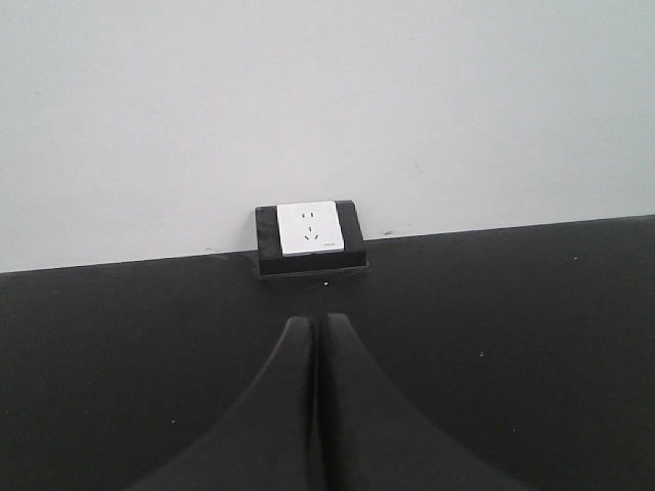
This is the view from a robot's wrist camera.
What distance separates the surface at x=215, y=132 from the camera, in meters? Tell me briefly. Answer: The surface at x=215, y=132 sits 0.677 meters from the camera.
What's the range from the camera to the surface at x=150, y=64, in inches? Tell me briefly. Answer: The depth of the surface at x=150, y=64 is 24.8 inches.
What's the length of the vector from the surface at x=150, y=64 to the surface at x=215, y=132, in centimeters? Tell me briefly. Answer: The surface at x=150, y=64 and the surface at x=215, y=132 sit about 11.4 centimeters from each other.
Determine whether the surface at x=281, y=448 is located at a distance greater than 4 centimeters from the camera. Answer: Yes
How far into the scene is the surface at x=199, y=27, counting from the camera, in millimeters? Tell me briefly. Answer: Looking through the camera, the surface at x=199, y=27 is about 623 millimeters away.
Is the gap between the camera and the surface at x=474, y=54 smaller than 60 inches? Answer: Yes
